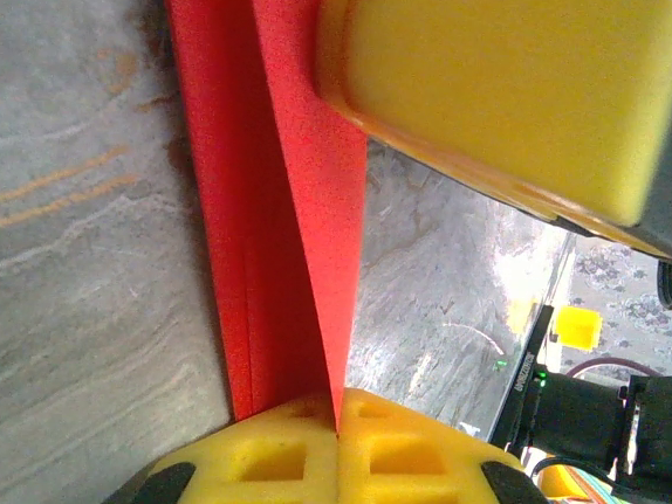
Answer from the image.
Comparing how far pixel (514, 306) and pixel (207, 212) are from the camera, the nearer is pixel (207, 212).
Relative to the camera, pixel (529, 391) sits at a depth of 35.1 cm.
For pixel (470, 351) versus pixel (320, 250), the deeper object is pixel (470, 351).
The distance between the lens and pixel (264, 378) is 7.9 cm.
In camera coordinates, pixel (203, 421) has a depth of 7.3 cm.
